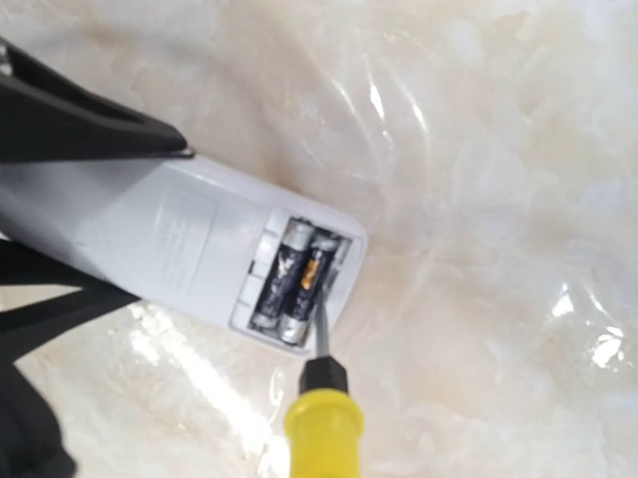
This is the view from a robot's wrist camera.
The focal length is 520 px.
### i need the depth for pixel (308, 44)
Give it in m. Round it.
Roughly 0.19m.

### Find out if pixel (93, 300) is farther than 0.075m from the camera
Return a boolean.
True

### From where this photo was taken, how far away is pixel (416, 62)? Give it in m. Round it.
Its depth is about 0.18m.

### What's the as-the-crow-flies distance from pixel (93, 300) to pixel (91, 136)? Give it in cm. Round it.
The distance is about 6cm.

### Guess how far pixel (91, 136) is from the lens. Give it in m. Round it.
That's 0.13m.

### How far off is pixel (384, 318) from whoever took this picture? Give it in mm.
The depth is 192mm.

